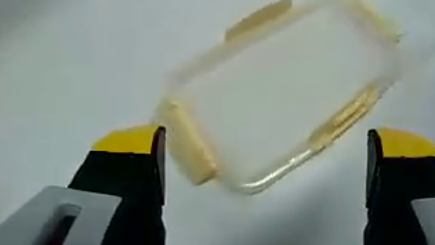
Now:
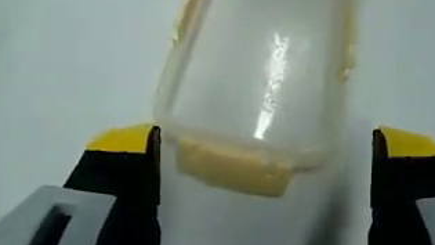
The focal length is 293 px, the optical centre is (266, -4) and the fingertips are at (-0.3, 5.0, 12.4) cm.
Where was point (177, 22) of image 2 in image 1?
[228, 28]
